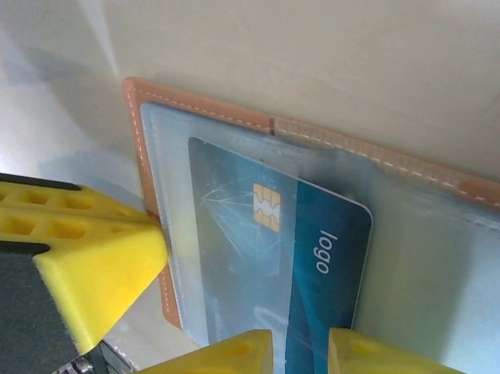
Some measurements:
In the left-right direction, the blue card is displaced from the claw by 0.4 cm to the left.
